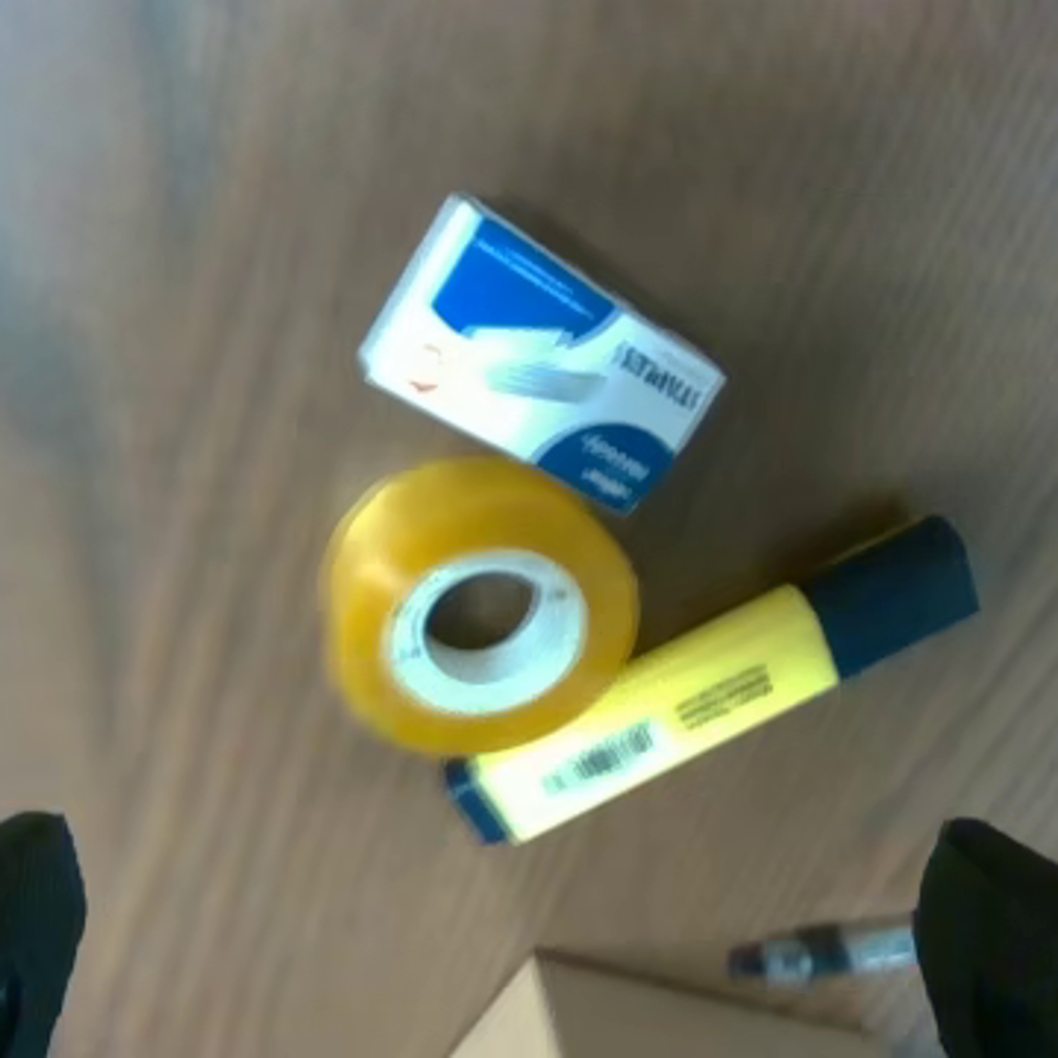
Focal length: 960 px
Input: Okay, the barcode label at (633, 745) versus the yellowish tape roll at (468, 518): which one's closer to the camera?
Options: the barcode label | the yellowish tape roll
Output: the yellowish tape roll
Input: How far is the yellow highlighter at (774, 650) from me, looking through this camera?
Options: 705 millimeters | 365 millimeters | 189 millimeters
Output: 189 millimeters
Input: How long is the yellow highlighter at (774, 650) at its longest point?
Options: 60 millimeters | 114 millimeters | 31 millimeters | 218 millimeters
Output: 114 millimeters
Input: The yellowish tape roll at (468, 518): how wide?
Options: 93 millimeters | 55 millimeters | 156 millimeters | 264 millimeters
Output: 55 millimeters
